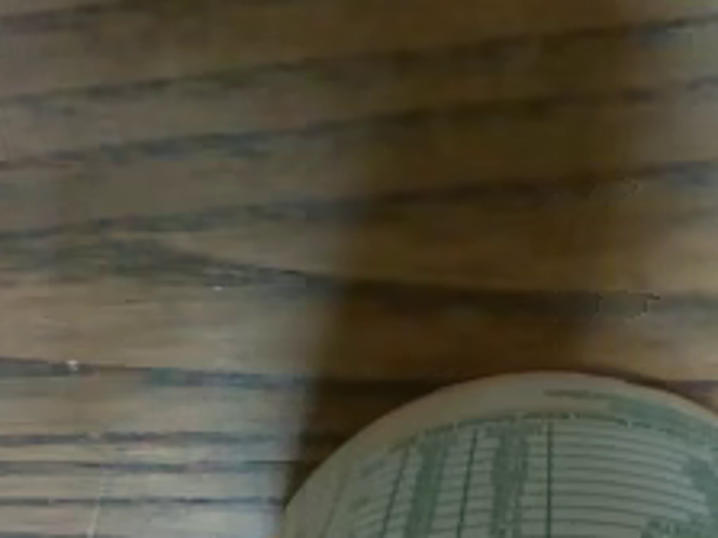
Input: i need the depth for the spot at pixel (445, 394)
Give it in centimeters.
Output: The camera is separated from the spot at pixel (445, 394) by 11.2 cm.
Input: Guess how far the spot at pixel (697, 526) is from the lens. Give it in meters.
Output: The camera sees the spot at pixel (697, 526) at a depth of 0.081 m.
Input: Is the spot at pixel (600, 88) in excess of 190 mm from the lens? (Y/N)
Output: N.
